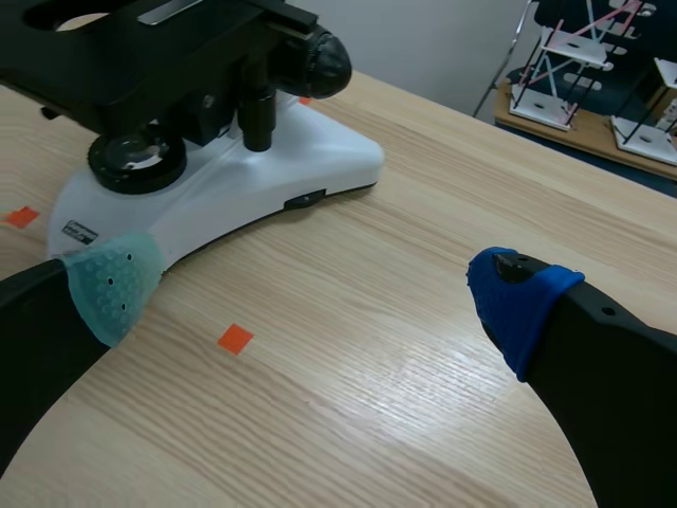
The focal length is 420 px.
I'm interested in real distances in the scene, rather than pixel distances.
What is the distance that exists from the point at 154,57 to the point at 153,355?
0.20m

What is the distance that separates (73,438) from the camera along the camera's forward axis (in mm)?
255

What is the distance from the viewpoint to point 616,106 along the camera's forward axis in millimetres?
1127

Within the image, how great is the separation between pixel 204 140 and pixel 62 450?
0.741 ft

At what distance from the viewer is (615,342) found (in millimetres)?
73

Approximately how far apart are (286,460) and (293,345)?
8.0 centimetres

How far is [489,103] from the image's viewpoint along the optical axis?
1.41m

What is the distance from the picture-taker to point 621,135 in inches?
40.97

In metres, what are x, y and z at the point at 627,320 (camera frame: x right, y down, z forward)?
(0.051, 0.012, 0.074)

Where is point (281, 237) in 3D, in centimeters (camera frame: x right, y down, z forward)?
(-5.7, -1.3, 37.0)

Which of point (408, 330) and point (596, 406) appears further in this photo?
point (408, 330)

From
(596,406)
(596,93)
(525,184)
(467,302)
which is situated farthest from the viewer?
(596,93)

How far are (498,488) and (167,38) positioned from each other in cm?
33.0

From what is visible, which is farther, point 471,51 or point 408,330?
point 471,51

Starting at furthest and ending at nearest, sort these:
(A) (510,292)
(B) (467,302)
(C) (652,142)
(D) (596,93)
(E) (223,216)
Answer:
(D) (596,93) → (C) (652,142) → (B) (467,302) → (E) (223,216) → (A) (510,292)

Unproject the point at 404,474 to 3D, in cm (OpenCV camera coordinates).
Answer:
(3.9, 14.7, 27.1)

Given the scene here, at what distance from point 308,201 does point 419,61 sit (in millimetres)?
1166

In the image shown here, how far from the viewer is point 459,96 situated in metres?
1.46

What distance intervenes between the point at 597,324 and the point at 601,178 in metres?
0.50

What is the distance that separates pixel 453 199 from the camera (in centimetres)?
43.1

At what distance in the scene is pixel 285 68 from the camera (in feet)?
0.99

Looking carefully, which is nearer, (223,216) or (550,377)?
(550,377)

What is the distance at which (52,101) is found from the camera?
16.7 centimetres
